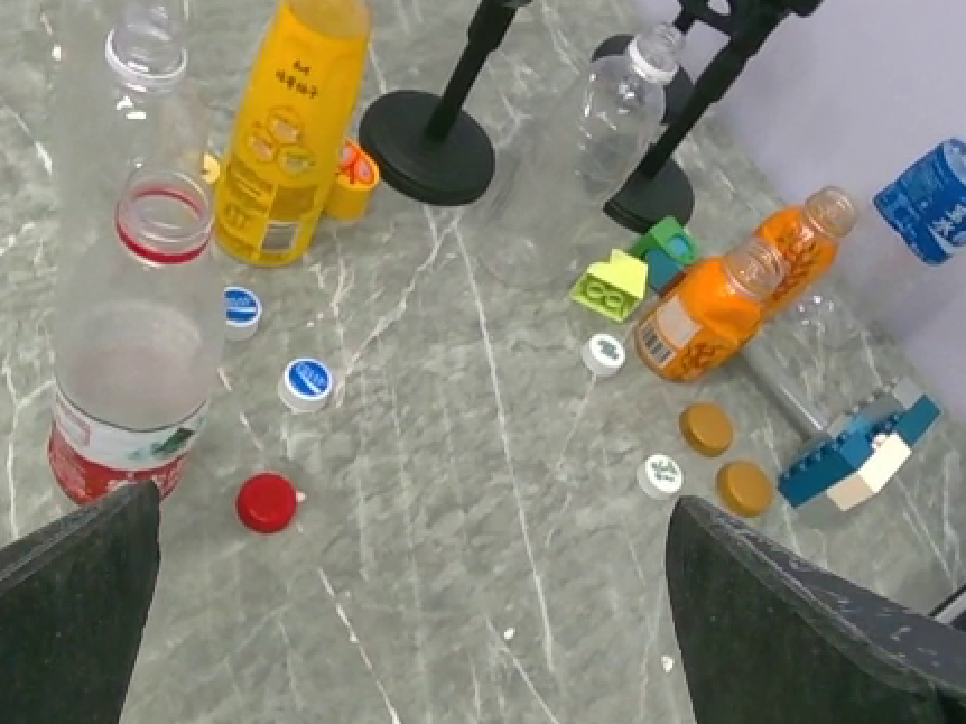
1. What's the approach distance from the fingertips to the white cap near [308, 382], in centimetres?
25.8
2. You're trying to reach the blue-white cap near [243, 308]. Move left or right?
left
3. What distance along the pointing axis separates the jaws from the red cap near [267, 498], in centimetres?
18.0
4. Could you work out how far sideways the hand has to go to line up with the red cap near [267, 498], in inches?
3.7 left
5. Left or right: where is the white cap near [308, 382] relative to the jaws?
left
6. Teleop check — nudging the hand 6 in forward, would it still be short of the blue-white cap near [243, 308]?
yes
